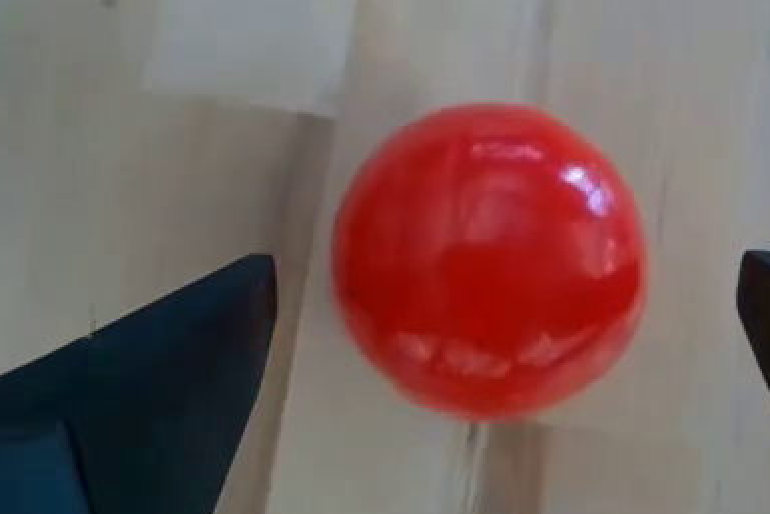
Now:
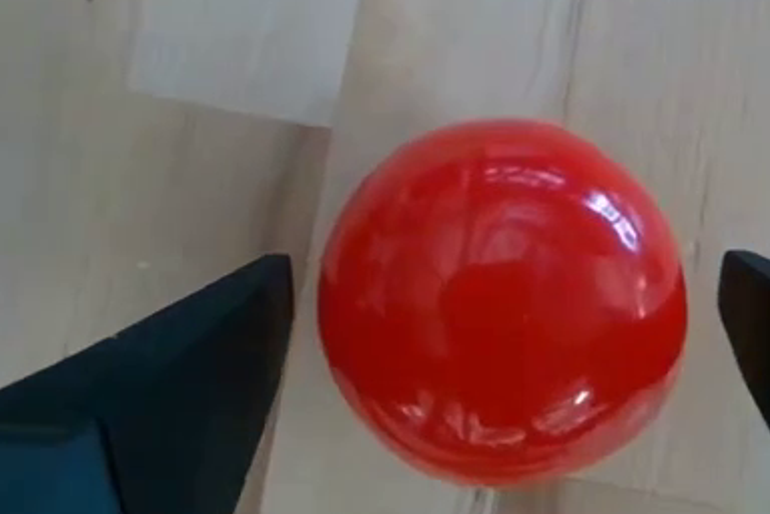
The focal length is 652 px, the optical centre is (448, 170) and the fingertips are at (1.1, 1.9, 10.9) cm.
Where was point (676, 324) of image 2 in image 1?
[639, 277]
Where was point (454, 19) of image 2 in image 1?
[441, 18]
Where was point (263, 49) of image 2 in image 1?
[270, 48]
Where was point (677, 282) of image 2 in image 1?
[639, 242]
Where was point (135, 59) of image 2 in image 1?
[151, 59]
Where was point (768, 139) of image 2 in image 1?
[718, 125]
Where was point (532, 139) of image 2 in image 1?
[513, 119]
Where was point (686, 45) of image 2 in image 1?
[644, 42]
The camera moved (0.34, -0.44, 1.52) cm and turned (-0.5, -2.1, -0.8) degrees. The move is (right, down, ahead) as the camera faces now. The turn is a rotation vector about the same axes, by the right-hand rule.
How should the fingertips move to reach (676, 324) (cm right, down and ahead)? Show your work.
Match in image 1: (639, 277)
Lens distortion: small
With the camera's turn undone = (639, 277) rotated by (0.5, 2.1, 0.8) degrees = (663, 275)
Parallax in y = 275 − 324 = -49 px
Pixels from centre = 275 − 170 = 105 px
Depth = (focal length × move down − pixels from centre × move ahead) ÷ parallax = (652 × (-0.44) − 105 × 1.52) ÷ (-49) = (-286.88 − 159.6) ÷ (-49) = -446.48 ÷ (-49) = 9.1 cm
Right of the camera = (x − centre x) × depth ÷ focal length = (676 − 448) × 9.1 ÷ 652 = 3.2 cm
Down from the camera = (y − centre y) × depth ÷ focal length = (324 − 170) × 9.1 ÷ 652 = 2.1 cm
Offset = (right, down, depth) − fingertips = (3.2, 2.1, 9.1) − (1.1, 1.9, 10.9) = (2.1, 0.2, -1.8) cm
Between the fingers? maybe
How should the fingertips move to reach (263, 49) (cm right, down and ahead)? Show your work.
Match in image 1: (270, 48)
Lens distortion: small
With the camera's turn undone = (270, 48) rotated by (0.5, 2.1, 0.8) degrees = (297, 41)
Parallax in x = 297 − 263 = 34 px
Pixels from centre = 297 − 448 = -151 px
Depth = (focal length × move right − pixels from centre × move ahead) ÷ parallax = (652 × 0.34 − (-151) × 1.52) ÷ 34 = (221.68 − (-229.52)) ÷ 34 = 451.2 ÷ 34 = 13.3 cm
Right of the camera = (x − centre x) × depth ÷ focal length = (263 − 448) × 13.3 ÷ 652 = -3.8 cm
Down from the camera = (y − centre y) × depth ÷ focal length = (49 − 170) × 13.3 ÷ 652 = -2.5 cm
Offset = (right, down, depth) − fingertips = (-3.8, -2.5, 13.3) − (1.1, 1.9, 10.9) = (-4.9, -4.4, 2.4) cm
Between the fingers? no
